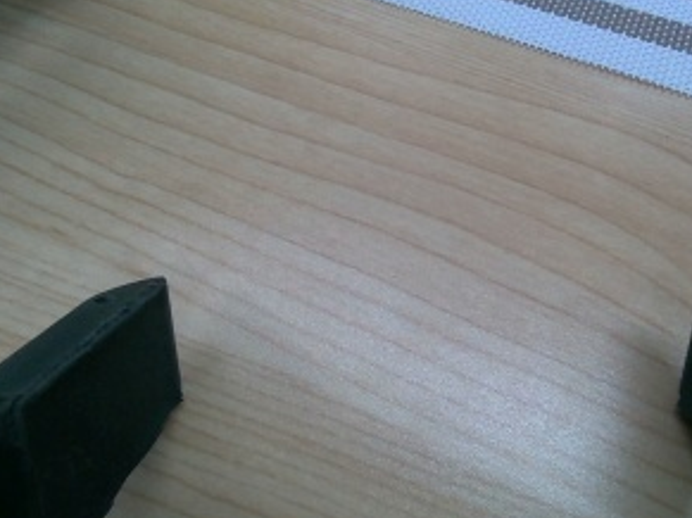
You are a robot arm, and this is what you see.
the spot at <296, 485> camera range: 9.3 centimetres
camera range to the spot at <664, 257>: 10.6 centimetres
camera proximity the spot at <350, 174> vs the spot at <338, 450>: The spot at <338, 450>
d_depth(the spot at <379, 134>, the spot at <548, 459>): 3.4 centimetres
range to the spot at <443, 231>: 11.2 centimetres
